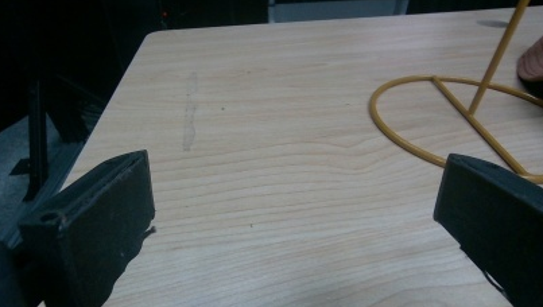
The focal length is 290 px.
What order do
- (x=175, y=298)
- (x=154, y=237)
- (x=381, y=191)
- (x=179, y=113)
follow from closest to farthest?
(x=175, y=298)
(x=154, y=237)
(x=381, y=191)
(x=179, y=113)

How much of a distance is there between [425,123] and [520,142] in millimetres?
65

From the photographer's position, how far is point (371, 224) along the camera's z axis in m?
0.160

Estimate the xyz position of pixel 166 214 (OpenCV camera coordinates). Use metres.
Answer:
(-0.060, 0.035, 0.166)

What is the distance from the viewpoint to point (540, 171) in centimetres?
19.2

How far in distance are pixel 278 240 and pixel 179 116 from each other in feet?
0.499

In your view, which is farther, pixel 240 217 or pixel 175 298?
pixel 240 217

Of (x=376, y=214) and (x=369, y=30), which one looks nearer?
(x=376, y=214)

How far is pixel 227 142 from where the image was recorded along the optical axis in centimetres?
22.2

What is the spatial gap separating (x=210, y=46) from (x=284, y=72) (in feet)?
0.465

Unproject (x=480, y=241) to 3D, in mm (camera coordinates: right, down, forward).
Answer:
(54, 23, 76)

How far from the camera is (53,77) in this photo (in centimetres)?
94.6

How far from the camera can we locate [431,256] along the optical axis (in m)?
0.144

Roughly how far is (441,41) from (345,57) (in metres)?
0.157

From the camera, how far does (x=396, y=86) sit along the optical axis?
0.974ft

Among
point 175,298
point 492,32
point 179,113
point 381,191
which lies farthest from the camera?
point 492,32

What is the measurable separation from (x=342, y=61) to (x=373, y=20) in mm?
206

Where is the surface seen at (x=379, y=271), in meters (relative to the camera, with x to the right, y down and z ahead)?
(0.051, 0.055, 0.138)

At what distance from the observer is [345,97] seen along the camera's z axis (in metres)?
0.279

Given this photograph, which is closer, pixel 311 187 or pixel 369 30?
pixel 311 187

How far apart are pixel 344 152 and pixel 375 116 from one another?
5.6 centimetres

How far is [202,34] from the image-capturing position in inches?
18.14

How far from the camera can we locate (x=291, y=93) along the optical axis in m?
0.287
